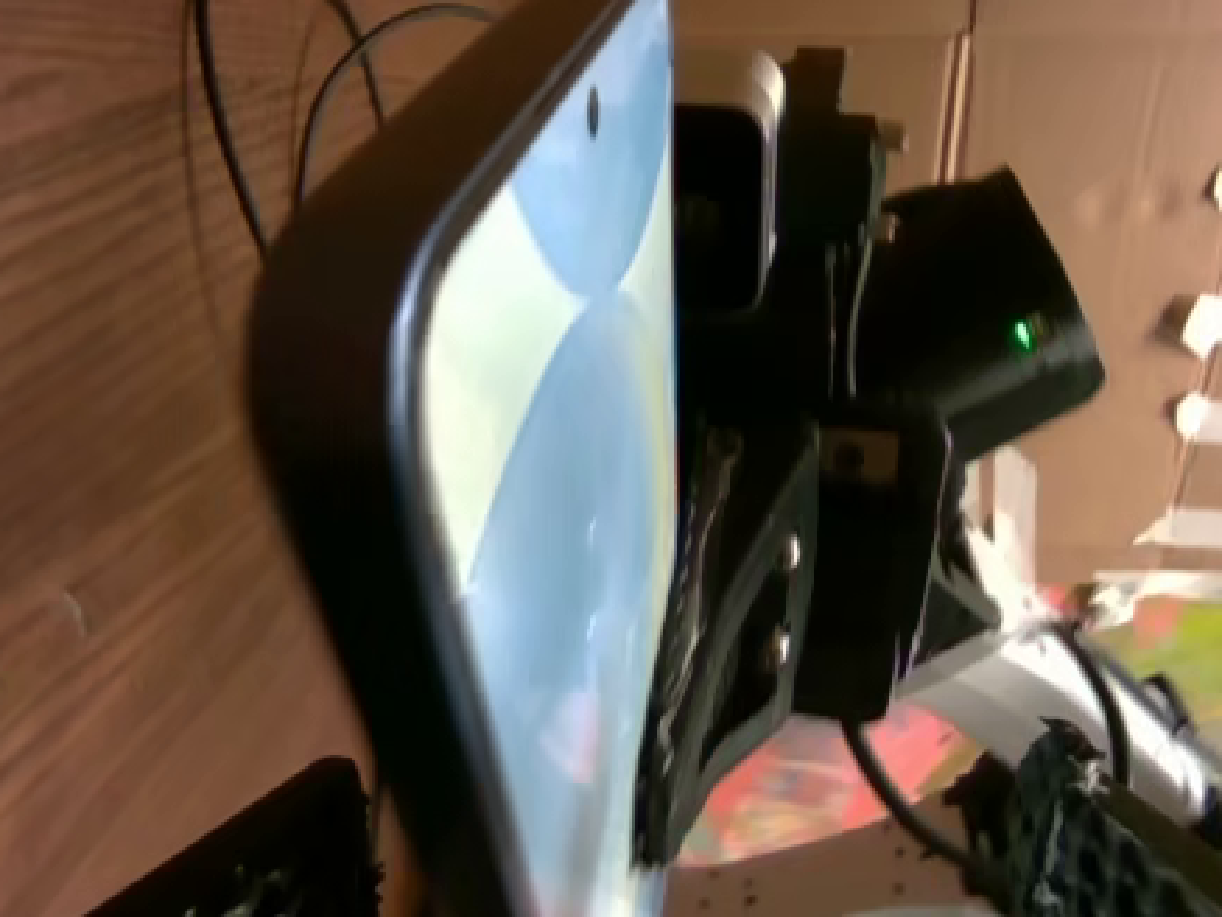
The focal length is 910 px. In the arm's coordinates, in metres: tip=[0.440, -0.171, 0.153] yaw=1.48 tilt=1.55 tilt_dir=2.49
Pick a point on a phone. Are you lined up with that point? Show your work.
Phone: pixel (459, 345)
Spot straight below the gripper: (604, 803)
Gap right in the image: about -0.061 m
Gap up in the image: about 0.010 m
Image right, in the arm's axes = (cos(yaw), sin(yaw)) = (cos(1.48), sin(1.48)) = (0.091, 0.996)
Image up, in the arm's axes = (-sin(yaw), cos(yaw)) = (-0.996, 0.091)
Move = gap right * image right + gap up * image up = -0.061 * (0.091, 0.996) + 0.010 * (-0.996, 0.091) = (-0.016, -0.060) m
New position = tip + move = (0.440, -0.171) + (-0.016, -0.060) = (0.424, -0.231) m
Distance to move = sqrt((-0.016)^2 + (-0.060)^2) = 0.062 m
Lined up (within 0.02 m)? 0.062 >= 0.02, so no
